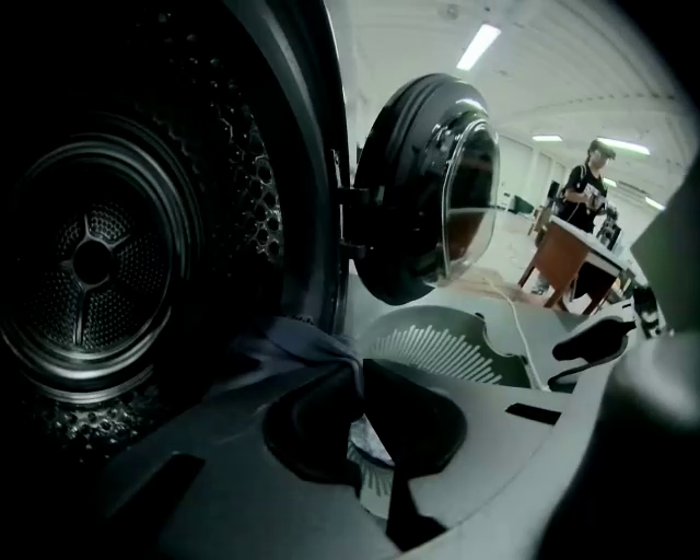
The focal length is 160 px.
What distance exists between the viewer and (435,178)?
16.1 cm

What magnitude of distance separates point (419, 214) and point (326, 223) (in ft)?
0.359

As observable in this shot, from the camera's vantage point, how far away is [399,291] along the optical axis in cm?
28.7

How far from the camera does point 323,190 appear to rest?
0.485ft

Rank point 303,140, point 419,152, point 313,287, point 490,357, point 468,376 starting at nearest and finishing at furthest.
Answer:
point 303,140 → point 419,152 → point 313,287 → point 490,357 → point 468,376

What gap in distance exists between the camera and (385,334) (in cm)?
32.9

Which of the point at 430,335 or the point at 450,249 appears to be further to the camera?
the point at 430,335

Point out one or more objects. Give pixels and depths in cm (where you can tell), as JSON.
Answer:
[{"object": "dark bluish garment", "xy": [295, 345]}, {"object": "basket", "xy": [438, 345], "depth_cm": 36.3}]

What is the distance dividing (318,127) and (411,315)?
326 mm

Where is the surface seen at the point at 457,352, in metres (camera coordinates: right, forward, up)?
(0.248, 0.339, -0.173)

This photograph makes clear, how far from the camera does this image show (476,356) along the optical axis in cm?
30.1

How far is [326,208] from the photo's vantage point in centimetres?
16.2

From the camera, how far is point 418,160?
0.493ft

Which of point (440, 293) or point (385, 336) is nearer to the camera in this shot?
point (385, 336)

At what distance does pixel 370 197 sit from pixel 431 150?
9.1cm

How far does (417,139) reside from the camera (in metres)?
0.137

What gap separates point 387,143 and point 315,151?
77 mm

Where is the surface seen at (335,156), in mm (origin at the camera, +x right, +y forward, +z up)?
(-18, 140, 121)
